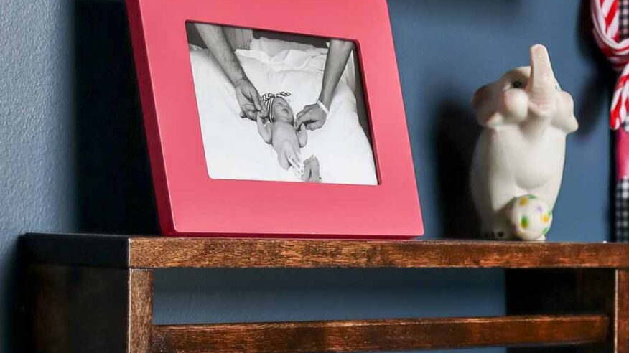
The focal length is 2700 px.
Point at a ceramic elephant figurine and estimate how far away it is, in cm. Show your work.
Location: (520, 148)
Edges: (510, 238), (533, 44)
Span in pixels = sqrt((533 - 510)^2 + (238 - 44)^2) = 195 px
Physical span: about 13.4 cm
Distance from the camera = focal length * physical span / span in pixels = 2700 * 13.4 / 195 = 185.5 cm
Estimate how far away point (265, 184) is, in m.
1.70
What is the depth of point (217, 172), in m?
1.68
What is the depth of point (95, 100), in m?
1.71
